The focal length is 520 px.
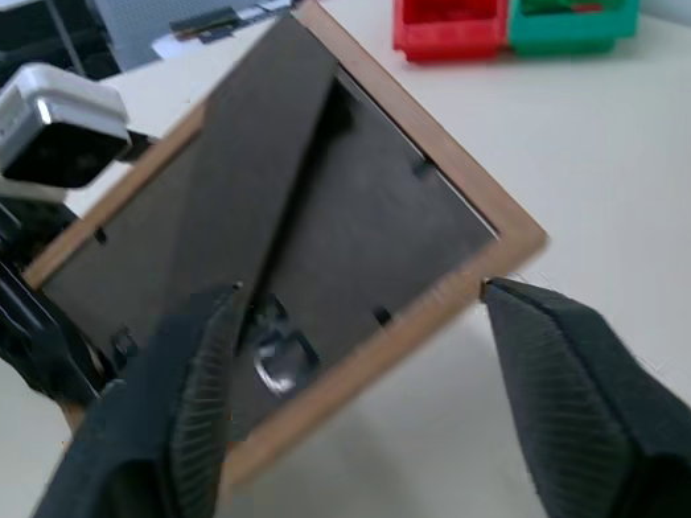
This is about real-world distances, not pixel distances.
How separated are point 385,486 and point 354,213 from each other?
13.0 cm

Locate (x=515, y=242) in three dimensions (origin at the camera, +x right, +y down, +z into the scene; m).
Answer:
(0.044, -0.004, 0.137)

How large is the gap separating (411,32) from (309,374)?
1.590ft

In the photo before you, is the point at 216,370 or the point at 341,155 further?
the point at 341,155

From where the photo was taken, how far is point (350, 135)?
6.34 inches

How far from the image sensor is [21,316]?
180 mm

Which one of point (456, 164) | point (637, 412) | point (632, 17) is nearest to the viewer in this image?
point (637, 412)

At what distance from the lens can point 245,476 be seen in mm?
153

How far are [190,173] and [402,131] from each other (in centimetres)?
7.4

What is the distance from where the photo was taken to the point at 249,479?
0.501 feet

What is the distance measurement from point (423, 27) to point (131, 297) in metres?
0.47

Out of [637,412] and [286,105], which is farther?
[286,105]

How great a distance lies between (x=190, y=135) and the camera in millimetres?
182

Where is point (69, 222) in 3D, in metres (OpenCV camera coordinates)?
(-0.120, -0.016, 0.217)

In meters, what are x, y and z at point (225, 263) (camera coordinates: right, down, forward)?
(-0.038, 0.001, 0.164)

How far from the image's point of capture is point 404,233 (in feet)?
0.49

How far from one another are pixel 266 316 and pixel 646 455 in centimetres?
11.8

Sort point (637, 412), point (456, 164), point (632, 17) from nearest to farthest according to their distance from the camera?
point (637, 412)
point (456, 164)
point (632, 17)

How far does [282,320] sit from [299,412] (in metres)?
0.03

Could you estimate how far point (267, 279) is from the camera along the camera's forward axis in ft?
0.54

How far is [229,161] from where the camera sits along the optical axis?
169 millimetres

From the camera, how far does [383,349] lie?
14.6 centimetres

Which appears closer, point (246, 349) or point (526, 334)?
point (526, 334)
